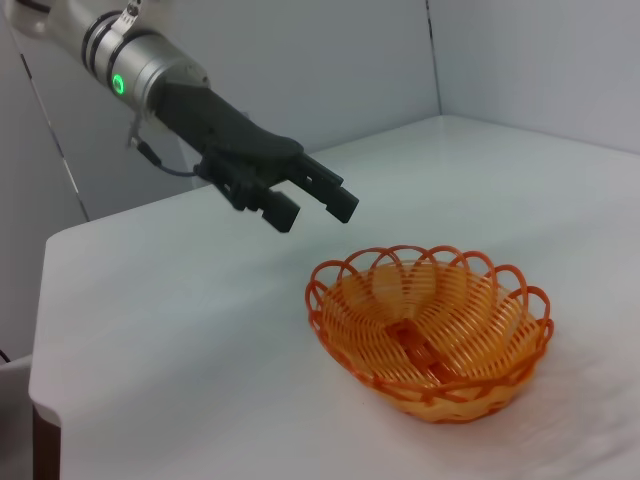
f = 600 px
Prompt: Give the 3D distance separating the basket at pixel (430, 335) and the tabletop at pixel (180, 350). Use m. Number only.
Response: 0.187

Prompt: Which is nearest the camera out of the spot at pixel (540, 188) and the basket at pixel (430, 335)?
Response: basket at pixel (430, 335)

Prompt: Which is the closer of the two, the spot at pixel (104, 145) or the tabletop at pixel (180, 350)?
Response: tabletop at pixel (180, 350)

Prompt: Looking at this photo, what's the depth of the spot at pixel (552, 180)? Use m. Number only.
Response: 0.606

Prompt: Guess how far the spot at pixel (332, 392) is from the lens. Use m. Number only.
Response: 0.368

